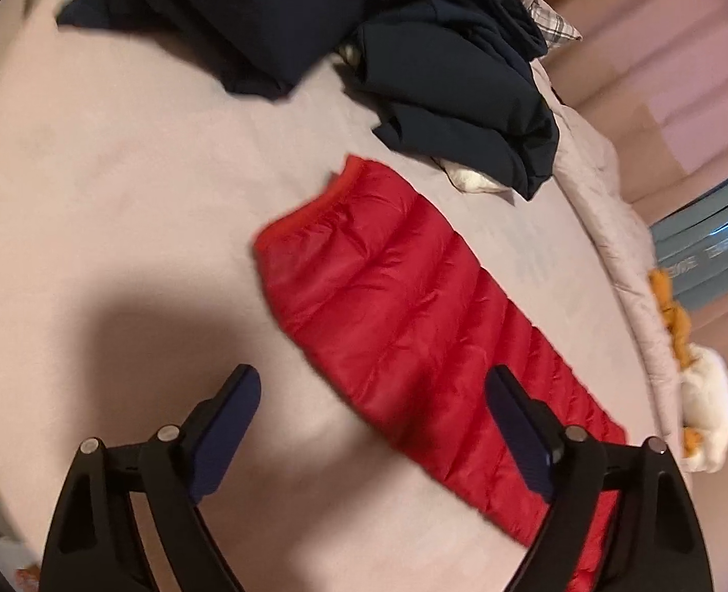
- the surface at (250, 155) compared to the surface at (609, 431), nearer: the surface at (250, 155)
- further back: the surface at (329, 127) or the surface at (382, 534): the surface at (329, 127)
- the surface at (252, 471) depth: 10.2 cm
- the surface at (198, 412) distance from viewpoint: 7.9 cm
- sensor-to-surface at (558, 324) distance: 29.1 cm
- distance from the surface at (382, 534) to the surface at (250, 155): 20.9 cm
